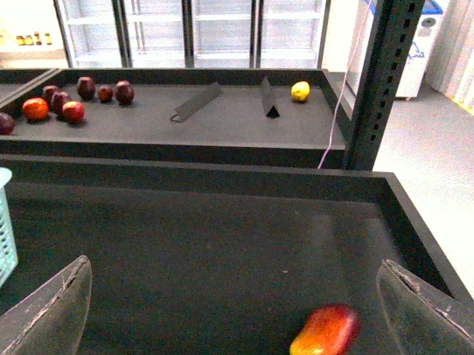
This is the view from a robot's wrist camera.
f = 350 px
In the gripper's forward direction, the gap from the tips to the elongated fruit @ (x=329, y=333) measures 0.227 m.
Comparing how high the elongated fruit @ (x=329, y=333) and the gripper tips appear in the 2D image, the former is lower.
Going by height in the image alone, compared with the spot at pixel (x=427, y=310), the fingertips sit higher.
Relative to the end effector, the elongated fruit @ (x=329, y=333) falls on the right.
